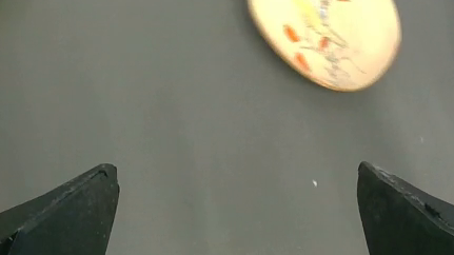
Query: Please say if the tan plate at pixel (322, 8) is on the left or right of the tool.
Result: Should be right.
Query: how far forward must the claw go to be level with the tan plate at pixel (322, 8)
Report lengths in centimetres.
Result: I'd say 35.0 centimetres.
